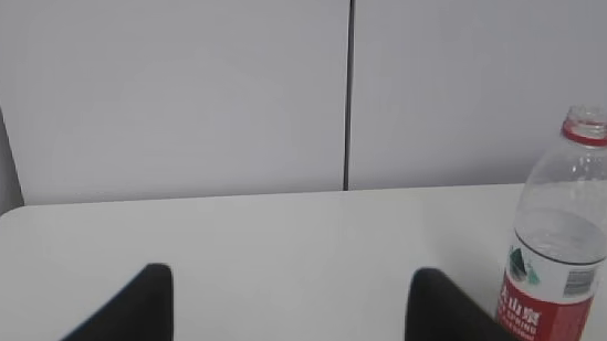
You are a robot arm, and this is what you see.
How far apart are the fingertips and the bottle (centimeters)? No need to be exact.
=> approx. 30 cm
